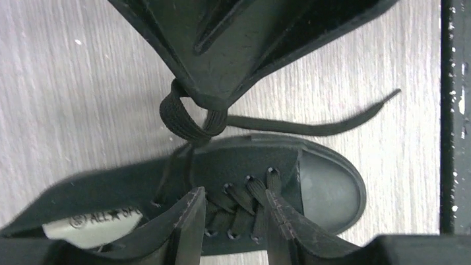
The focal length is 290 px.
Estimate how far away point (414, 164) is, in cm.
24.5
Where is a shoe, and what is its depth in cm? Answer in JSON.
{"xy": [241, 165], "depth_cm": 20.4}
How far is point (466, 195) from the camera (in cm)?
24.9
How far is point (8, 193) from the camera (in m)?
0.235
